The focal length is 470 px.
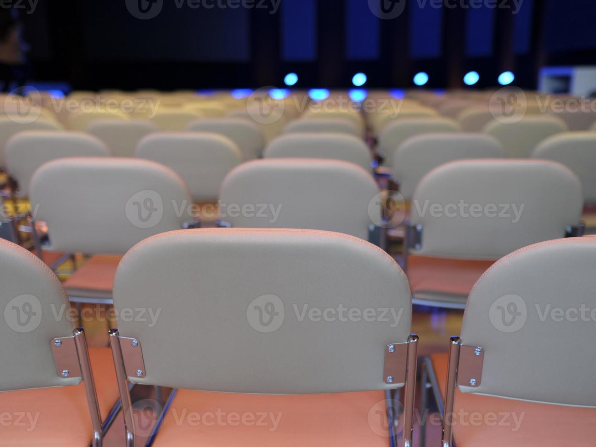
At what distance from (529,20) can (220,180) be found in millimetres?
14394

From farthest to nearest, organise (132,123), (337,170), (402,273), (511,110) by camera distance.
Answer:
(511,110) > (132,123) > (337,170) > (402,273)

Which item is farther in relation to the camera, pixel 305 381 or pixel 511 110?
pixel 511 110

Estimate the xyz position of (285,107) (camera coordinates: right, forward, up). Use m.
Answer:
(-0.14, 5.14, 1.26)

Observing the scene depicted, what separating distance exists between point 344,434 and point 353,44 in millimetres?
15094

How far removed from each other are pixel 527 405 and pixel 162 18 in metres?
14.8

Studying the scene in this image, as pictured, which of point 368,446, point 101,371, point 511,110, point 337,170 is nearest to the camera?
point 368,446

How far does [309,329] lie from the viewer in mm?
896

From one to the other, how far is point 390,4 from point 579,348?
14627 mm

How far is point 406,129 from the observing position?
10.5ft

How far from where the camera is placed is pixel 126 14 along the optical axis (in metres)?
13.5

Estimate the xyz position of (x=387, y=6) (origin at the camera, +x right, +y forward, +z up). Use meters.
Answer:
(2.62, 13.72, 6.33)

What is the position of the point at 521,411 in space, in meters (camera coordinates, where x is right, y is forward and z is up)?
(0.54, 1.13, -0.45)

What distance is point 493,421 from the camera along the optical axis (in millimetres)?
1083

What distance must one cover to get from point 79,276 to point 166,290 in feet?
4.11

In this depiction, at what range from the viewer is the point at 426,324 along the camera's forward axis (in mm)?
2418

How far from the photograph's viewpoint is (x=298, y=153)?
2357mm

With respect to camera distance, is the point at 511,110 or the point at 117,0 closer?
the point at 511,110

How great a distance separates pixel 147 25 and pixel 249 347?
1486 centimetres

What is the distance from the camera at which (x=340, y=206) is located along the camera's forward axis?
1.65 m

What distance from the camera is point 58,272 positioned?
2.81 metres

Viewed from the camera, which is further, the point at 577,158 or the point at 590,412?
the point at 577,158

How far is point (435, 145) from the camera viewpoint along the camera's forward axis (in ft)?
7.75
